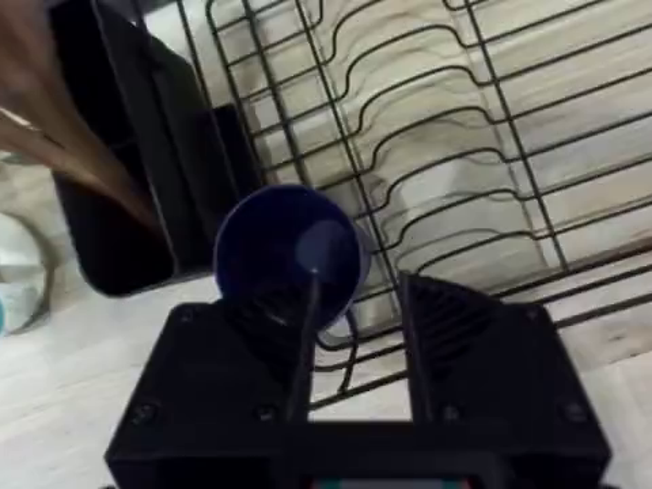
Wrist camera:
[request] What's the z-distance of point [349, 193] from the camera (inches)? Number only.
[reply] 14.3
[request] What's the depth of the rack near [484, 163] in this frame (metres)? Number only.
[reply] 0.345
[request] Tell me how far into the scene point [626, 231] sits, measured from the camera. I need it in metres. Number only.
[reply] 0.327
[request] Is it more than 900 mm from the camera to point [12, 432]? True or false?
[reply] false
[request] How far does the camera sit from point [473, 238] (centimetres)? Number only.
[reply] 34.7
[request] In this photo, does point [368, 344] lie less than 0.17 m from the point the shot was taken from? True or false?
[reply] false
